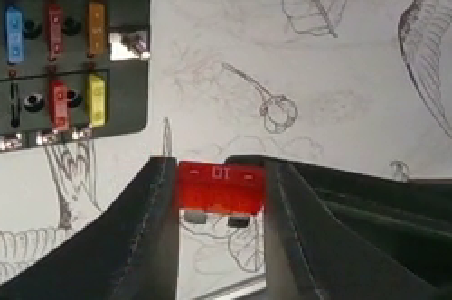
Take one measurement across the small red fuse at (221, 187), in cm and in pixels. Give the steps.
Real span ~ 1.0 cm
Endpoints: (219, 214), (223, 165)
Apparent span = sqrt((223 - 219)**2 + (214 - 165)**2) = 49 px
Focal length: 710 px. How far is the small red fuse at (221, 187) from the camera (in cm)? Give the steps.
Distance from the camera = focal length * real span / apparent span = 710 * 1.0 / 49 = 14.5 cm
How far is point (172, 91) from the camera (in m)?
0.325
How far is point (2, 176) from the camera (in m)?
0.303
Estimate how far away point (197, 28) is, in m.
0.319
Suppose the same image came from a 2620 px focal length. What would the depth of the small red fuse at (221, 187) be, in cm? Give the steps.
Distance from the camera = focal length * real span / apparent span = 2620 * 1.0 / 49 = 53.5 cm
